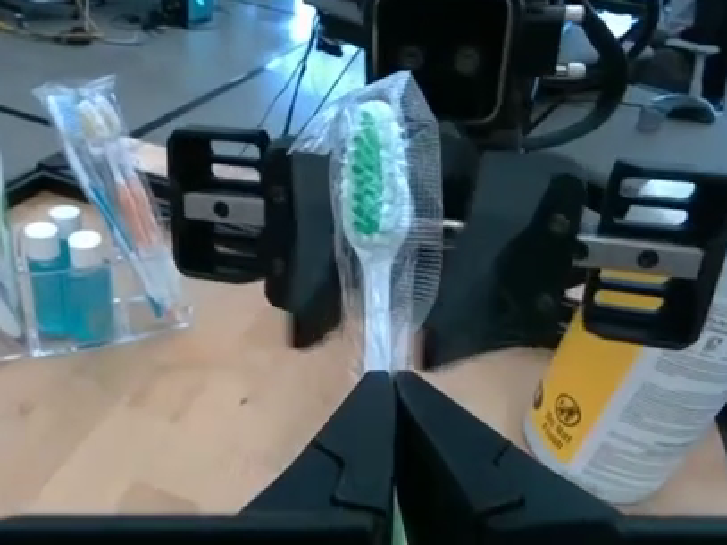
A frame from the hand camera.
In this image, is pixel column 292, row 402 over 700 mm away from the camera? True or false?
False.
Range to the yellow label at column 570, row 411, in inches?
Looks like 16.2 in.
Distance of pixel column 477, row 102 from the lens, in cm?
Depth: 20.0 cm.
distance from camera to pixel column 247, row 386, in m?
0.451 m, roughly.
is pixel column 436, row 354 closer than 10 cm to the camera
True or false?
False.
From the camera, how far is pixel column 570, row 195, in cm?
It's 16.8 cm away.
